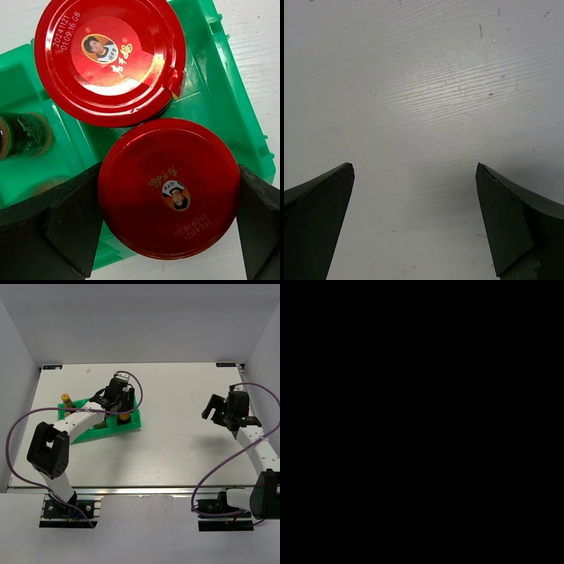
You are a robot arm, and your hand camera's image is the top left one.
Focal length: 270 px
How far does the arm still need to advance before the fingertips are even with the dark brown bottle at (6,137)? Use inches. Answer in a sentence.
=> Counting only the direction the gripper points, the dark brown bottle at (6,137) is ahead of the jaw tips by 1.2 in.
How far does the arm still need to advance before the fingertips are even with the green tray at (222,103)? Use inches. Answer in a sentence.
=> Counting only the direction the gripper points, the green tray at (222,103) is ahead of the jaw tips by 3.0 in.
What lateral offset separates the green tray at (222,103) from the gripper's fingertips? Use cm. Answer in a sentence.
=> The side offset from the fingertips to the green tray at (222,103) works out to 3.8 cm right.
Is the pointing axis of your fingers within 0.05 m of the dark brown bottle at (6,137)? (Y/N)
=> N
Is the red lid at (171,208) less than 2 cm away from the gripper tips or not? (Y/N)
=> N
